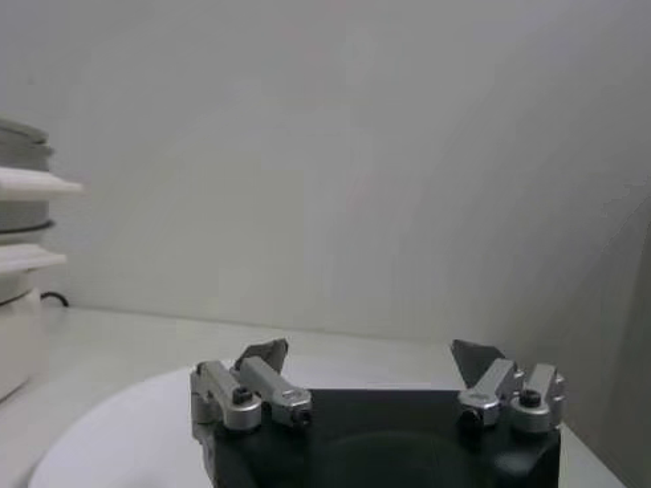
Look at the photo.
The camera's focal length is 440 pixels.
distance from camera to the surface at (538, 227) in m?
Answer:
0.632 m
What's the camera depth reading for the surface at (450, 413) in m?
Answer:
0.152 m
From where this photo was taken, how far away is the surface at (618, 191) in m?
Answer:
0.620 m
